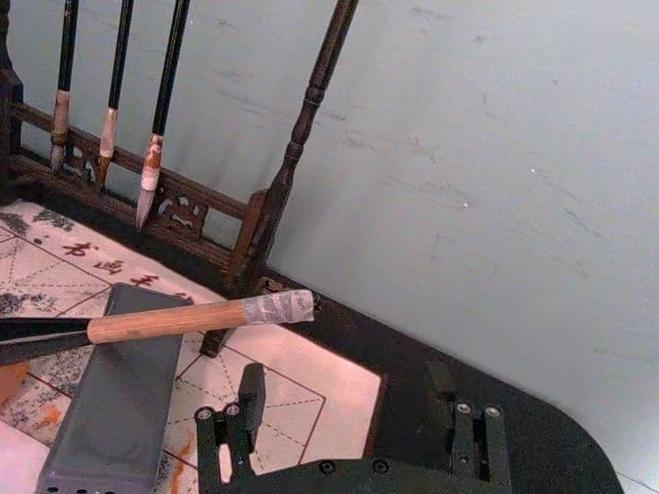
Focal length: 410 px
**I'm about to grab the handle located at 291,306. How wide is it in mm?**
13

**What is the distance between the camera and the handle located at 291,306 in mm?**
185

